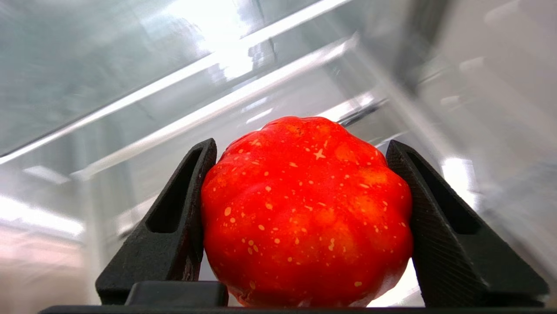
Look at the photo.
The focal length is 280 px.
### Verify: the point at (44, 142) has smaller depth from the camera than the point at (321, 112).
yes

